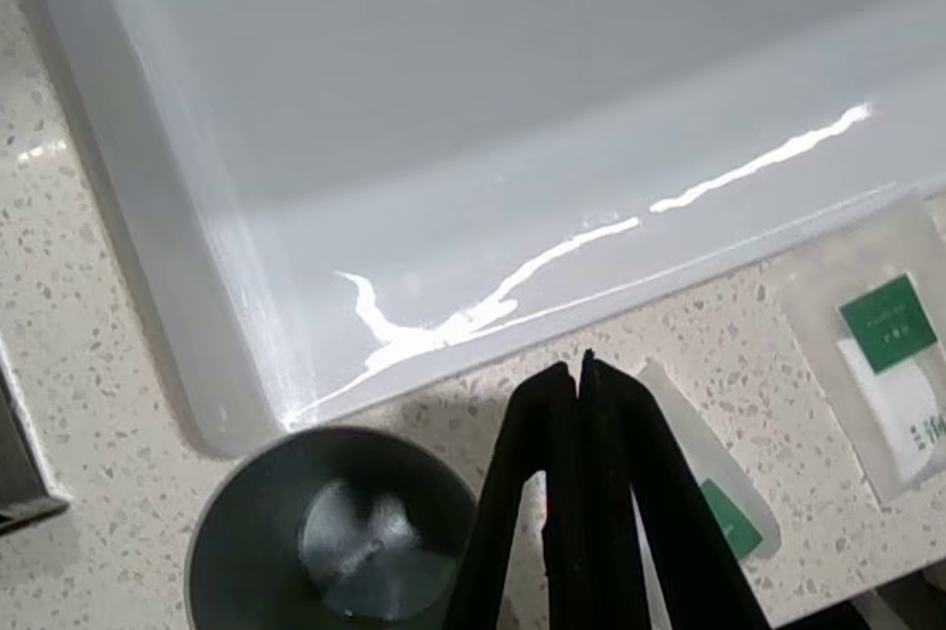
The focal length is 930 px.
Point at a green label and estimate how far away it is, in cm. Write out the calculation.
Location: (888, 322)
Edge pixels: (872, 290), (907, 358)
Apparent size = √((907 - 872)² + (358 - 290)²) = 76 px
Real size ≈ 2.8 cm
Distance from the camera = focal length × real size / apparent size = 930 × 2.8 / 76 = 34.3 cm
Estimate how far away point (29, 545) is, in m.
0.329
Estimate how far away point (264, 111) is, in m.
0.477
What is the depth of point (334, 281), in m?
0.478
